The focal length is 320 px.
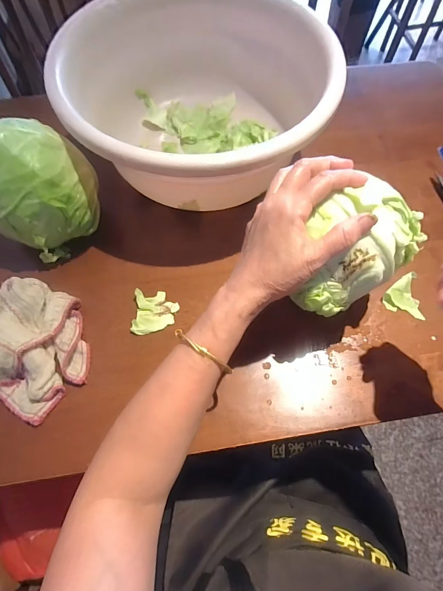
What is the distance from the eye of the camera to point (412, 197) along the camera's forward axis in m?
0.486

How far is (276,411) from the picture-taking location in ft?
1.087

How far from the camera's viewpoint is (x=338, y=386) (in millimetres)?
342

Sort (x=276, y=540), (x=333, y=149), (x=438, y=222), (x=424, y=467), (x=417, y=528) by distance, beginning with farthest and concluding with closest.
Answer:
1. (x=424, y=467)
2. (x=417, y=528)
3. (x=333, y=149)
4. (x=438, y=222)
5. (x=276, y=540)

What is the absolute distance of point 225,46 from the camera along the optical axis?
0.524 m

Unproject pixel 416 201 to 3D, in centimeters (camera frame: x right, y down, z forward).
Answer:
(28.9, -13.2, 48.1)

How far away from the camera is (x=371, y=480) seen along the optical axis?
1.493 feet

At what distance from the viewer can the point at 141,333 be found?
0.375 metres

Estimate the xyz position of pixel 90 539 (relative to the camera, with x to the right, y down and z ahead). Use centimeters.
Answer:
(-9.6, 18.0, 21.2)

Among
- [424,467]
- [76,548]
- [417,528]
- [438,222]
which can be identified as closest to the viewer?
[76,548]

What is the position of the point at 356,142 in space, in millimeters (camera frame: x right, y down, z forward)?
(216, -235, 535)

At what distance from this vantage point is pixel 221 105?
56.1 cm

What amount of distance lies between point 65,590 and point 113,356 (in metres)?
0.217

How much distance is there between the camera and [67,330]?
36.4 centimetres

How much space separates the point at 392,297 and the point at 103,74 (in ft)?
1.607

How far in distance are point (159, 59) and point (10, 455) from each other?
22.03 inches

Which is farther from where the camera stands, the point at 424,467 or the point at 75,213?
the point at 424,467

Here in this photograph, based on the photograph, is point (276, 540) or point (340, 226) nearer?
point (340, 226)

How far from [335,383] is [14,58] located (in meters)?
0.779

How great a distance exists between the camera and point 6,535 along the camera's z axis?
468mm

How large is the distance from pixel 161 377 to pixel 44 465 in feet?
0.570

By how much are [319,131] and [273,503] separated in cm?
48.3

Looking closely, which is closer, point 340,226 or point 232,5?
point 340,226
